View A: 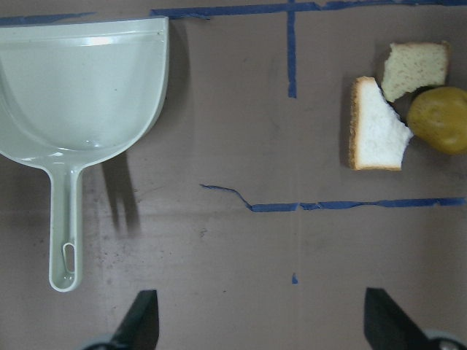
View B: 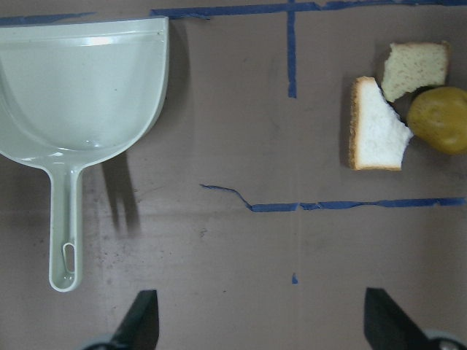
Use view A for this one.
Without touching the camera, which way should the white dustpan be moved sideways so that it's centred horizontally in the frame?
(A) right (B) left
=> A
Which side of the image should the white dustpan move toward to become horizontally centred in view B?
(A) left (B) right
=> B
